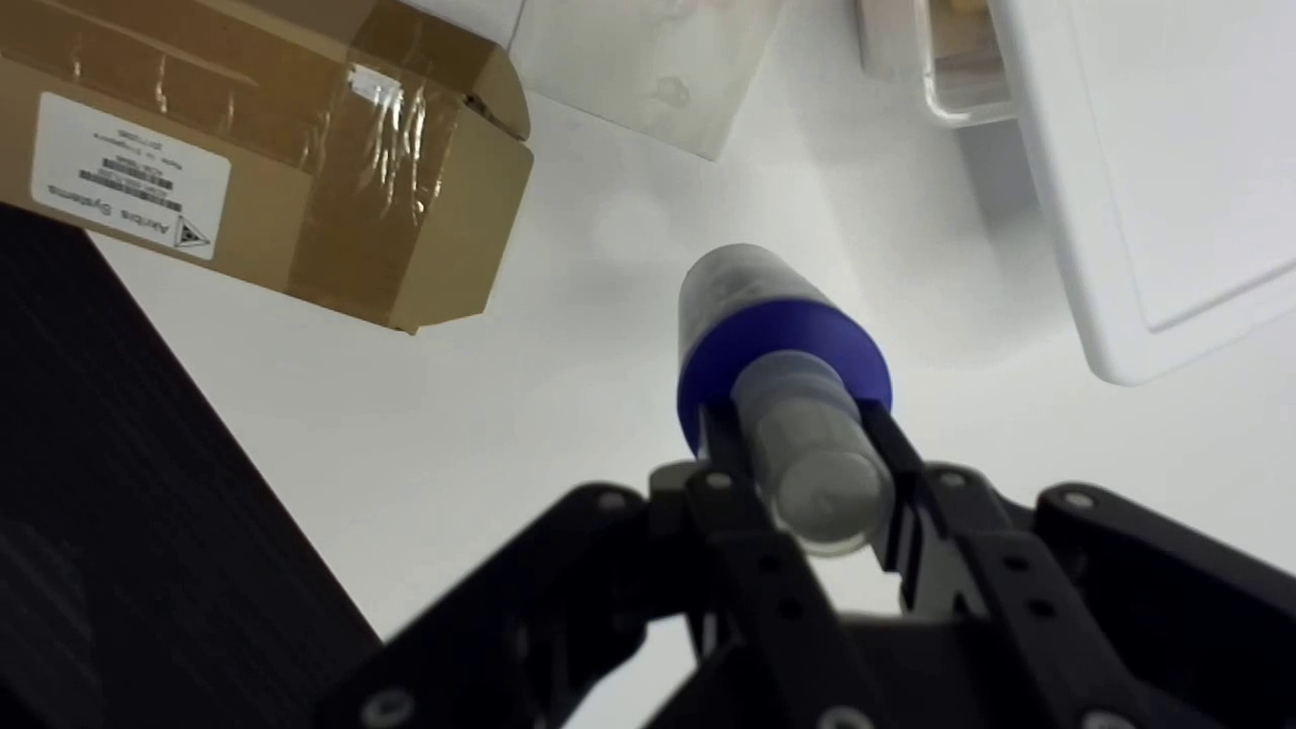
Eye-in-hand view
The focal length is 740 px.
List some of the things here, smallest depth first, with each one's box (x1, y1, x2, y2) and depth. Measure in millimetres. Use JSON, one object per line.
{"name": "clear plastic container", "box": [679, 244, 894, 556], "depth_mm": 166}
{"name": "clear plastic container", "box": [859, 0, 1016, 128], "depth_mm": 317}
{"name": "white plastic lid", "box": [990, 0, 1296, 384], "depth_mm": 320}
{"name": "cardboard box", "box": [0, 0, 533, 333], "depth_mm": 338}

